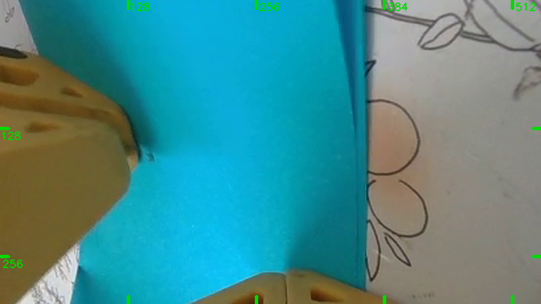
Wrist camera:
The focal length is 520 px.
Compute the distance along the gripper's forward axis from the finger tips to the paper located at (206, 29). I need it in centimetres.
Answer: 1.3 centimeters
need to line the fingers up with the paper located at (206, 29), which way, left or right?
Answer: Left
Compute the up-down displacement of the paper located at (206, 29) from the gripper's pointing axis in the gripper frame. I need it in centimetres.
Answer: 4.6 centimeters up
